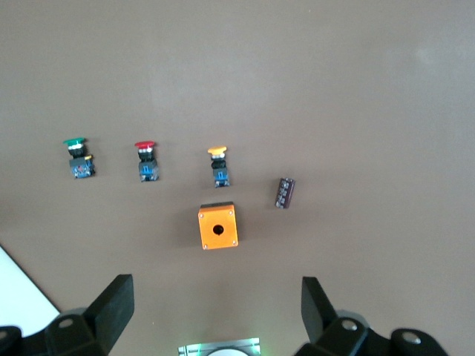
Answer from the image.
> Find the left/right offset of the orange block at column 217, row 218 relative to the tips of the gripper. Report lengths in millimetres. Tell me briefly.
About 29 mm to the left.
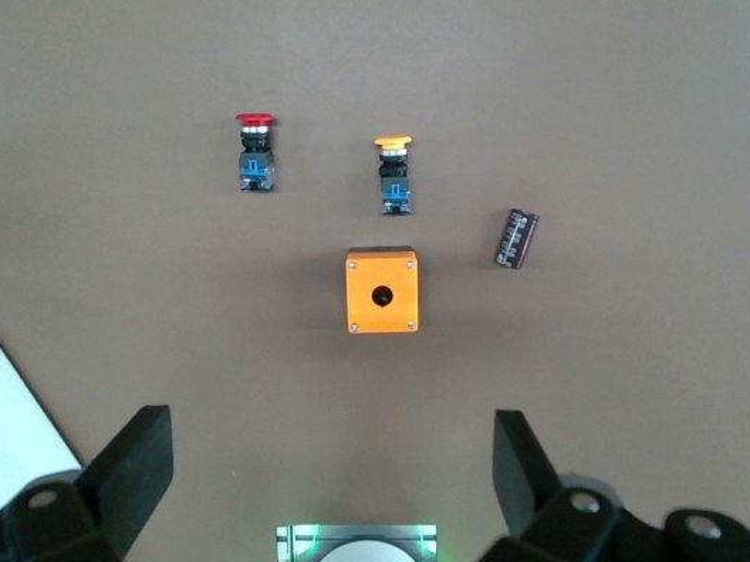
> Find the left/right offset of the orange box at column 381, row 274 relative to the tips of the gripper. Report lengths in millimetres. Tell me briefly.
About 22 mm to the right.
